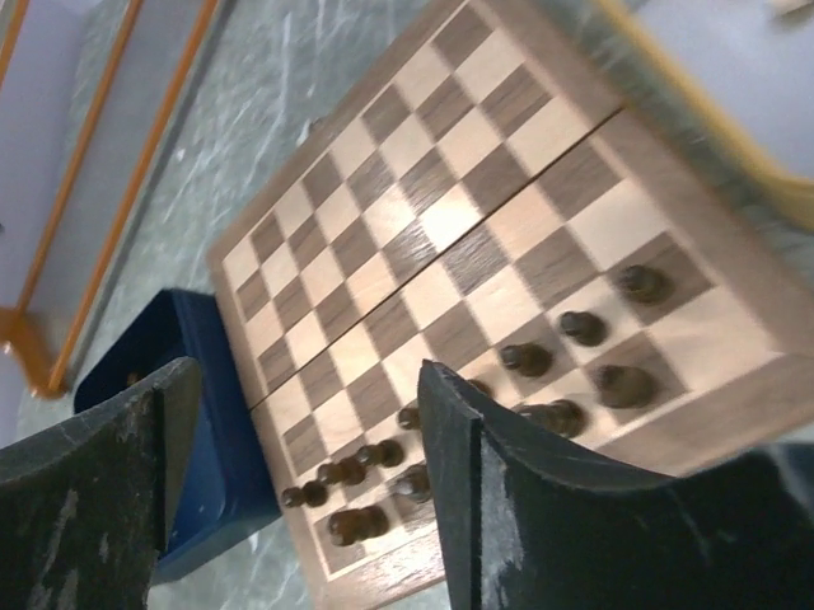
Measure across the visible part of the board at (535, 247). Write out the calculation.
Physical span ~ 29.4 cm
Opposite edges: (239, 375), (696, 179)
Span in pixels = sqrt((696 - 239)**2 + (375 - 179)**2) = 497 px
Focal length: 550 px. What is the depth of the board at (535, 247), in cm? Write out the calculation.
Depth = focal length * physical span / span in pixels = 550 * 29.4 / 497 = 32.5 cm
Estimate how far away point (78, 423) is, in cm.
9.8
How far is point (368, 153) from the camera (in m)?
0.350
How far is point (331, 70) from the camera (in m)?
0.422
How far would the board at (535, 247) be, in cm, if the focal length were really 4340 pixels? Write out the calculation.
Depth = focal length * physical span / span in pixels = 4340 * 29.4 / 497 = 256.7 cm
